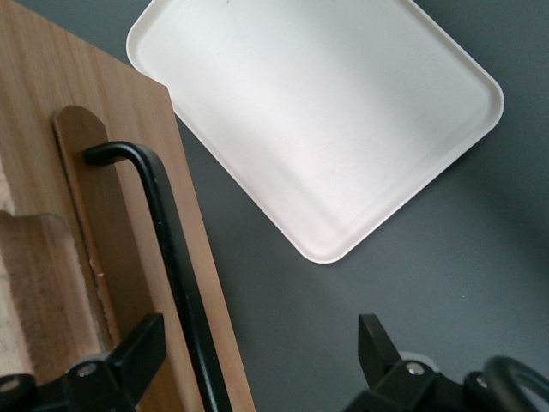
Seen from the camera, the black handle at column 164, row 233 lies at a depth of 13.4 centimetres.
Seen from the camera, the point at column 334, row 379 lies at a depth of 40.5 centimetres.
Seen from the camera, the point at column 511, row 181 lies at a depth of 34.4 centimetres.
Seen from the camera, the point at column 136, row 238 lies at a depth of 16.2 centimetres.
Seen from the camera, the point at column 256, row 365 lies at a depth of 42.6 centimetres.
Seen from the camera, the point at column 497, row 143 lies at a depth of 34.4 centimetres.
The point at column 509, row 24 sits 33.2 centimetres from the camera.
From the viewpoint of this photo, the point at column 496, row 372 is 9.0 centimetres away.
